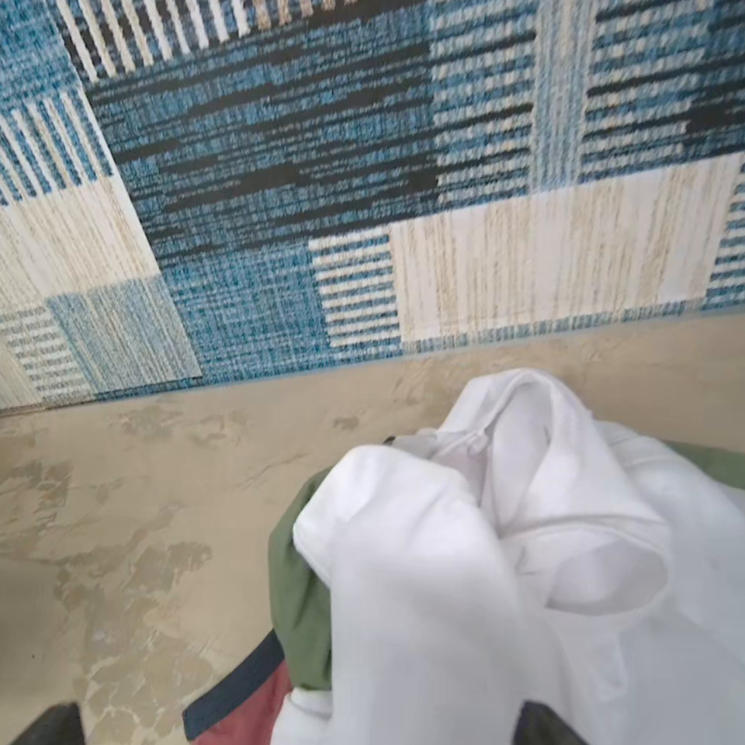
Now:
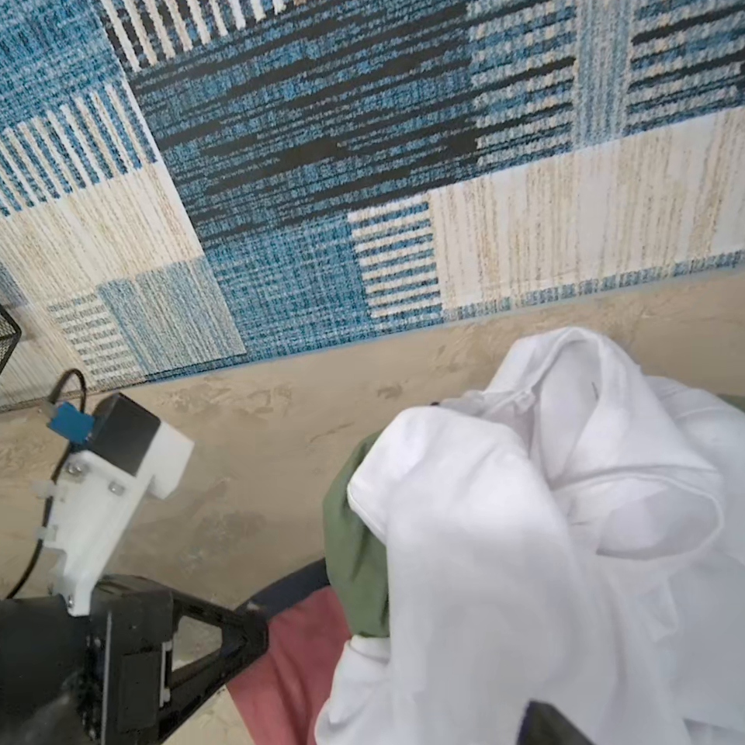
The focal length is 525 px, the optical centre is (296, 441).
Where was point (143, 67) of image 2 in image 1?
[100, 78]
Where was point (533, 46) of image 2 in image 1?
[493, 91]
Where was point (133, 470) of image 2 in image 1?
moved
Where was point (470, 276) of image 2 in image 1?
[429, 311]
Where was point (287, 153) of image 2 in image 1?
[248, 176]
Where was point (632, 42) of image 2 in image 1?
[586, 94]
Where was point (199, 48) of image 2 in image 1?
[160, 64]
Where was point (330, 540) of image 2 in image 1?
[274, 583]
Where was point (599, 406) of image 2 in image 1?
[550, 451]
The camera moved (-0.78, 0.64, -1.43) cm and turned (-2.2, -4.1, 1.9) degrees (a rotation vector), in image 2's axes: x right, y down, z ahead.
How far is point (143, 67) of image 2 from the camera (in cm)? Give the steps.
In image 1: (100, 78)
Lens distortion: small, but non-square pixels can throw off triangulation
Estimated depth ≈ 40.2 cm
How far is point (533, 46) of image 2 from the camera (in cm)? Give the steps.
In image 1: (493, 91)
Lens distortion: small, but non-square pixels can throw off triangulation
Estimated depth ≈ 36.5 cm
